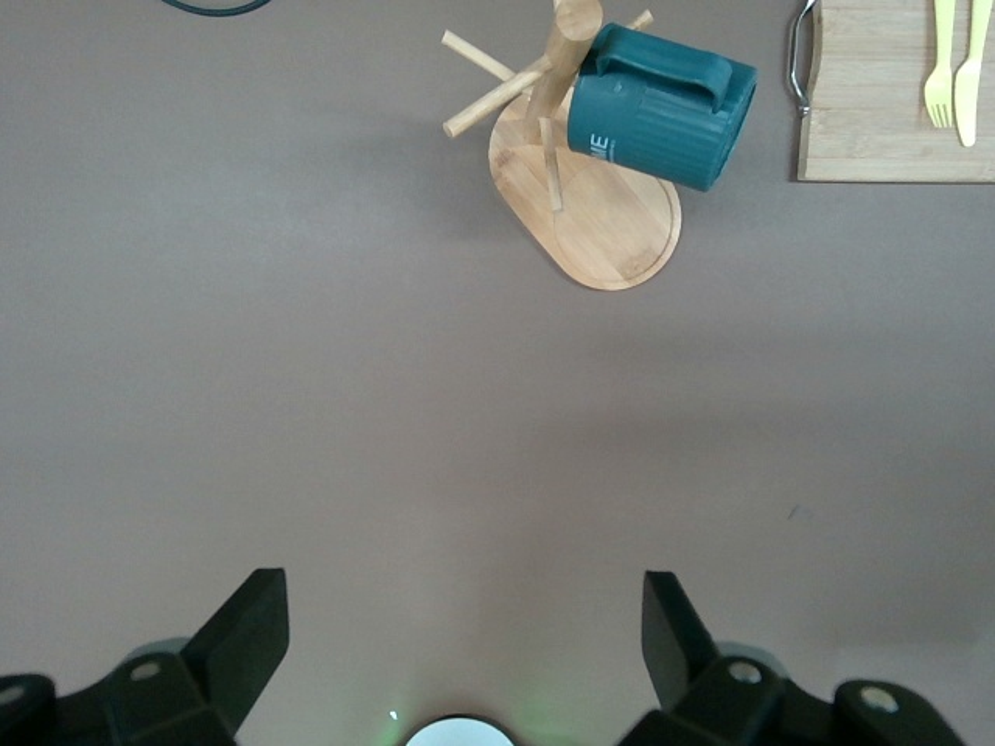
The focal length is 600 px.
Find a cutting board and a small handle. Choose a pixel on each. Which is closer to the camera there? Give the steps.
Cutting board: at (868, 131), depth ≈ 58.8 cm
Small handle: at (675, 62), depth ≈ 33.4 cm
Compare the depths: 33.4 < 58.8
Closer to the camera: small handle
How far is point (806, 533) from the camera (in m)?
0.683
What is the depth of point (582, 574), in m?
0.684
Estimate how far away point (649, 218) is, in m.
0.604
